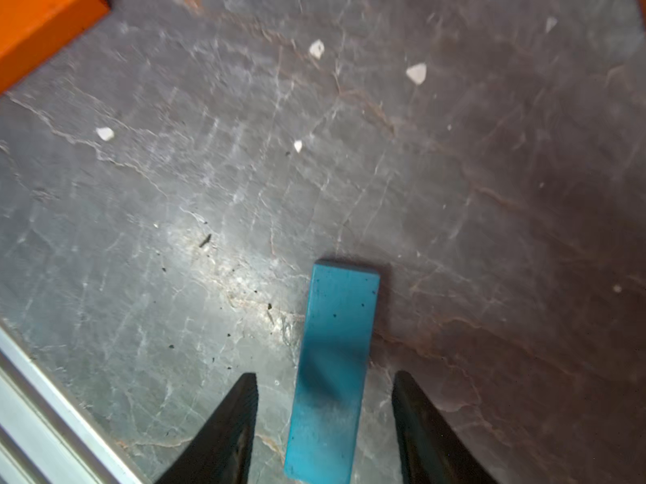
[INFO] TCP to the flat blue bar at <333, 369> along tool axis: 19 millimetres
